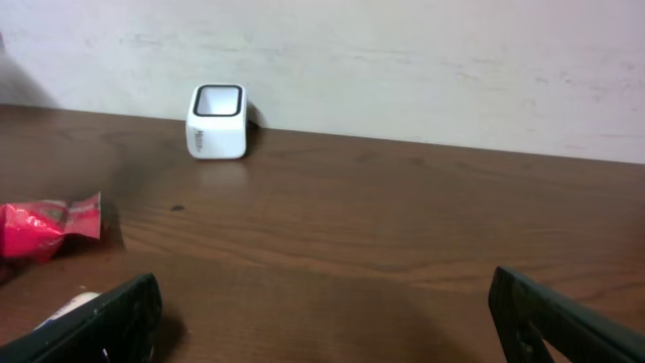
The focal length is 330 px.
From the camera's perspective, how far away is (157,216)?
381 mm

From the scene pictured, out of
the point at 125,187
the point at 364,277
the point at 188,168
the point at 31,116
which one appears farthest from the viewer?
the point at 31,116

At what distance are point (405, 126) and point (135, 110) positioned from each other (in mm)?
513

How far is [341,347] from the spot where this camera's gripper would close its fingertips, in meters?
0.186

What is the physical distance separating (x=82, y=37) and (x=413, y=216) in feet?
2.081

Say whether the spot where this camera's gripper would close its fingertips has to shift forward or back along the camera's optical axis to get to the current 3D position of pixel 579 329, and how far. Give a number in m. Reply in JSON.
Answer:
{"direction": "back", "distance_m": 0.030}

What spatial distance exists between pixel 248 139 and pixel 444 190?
328mm

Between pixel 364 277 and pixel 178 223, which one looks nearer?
pixel 364 277

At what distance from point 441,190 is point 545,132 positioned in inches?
9.75

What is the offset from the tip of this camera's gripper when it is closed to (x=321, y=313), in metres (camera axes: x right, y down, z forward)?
(0.002, 0.079, 0.184)

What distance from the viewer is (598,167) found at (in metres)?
0.536

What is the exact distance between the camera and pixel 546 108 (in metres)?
0.528

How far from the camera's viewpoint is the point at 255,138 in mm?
574

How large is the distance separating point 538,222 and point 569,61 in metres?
0.271

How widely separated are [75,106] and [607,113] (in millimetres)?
957

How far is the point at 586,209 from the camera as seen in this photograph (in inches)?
16.90

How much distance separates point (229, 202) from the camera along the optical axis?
0.411 m

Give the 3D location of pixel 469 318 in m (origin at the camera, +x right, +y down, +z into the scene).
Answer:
(0.129, 0.119, 0.280)

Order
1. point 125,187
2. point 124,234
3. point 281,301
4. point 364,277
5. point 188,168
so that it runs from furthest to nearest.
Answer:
point 188,168 → point 125,187 → point 124,234 → point 364,277 → point 281,301

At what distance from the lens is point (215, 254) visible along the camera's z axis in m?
0.333

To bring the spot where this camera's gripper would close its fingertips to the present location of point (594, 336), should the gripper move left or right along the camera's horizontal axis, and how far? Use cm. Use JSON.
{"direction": "right", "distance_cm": 5.2}

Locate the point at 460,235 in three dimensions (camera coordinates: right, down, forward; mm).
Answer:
(161, 63, 374)

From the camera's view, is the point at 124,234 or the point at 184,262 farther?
the point at 124,234

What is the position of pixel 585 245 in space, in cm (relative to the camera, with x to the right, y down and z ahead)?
(30.1, 7.4, 36.7)

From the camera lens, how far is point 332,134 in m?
0.601

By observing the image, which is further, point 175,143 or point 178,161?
point 175,143

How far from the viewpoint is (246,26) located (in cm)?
52.5
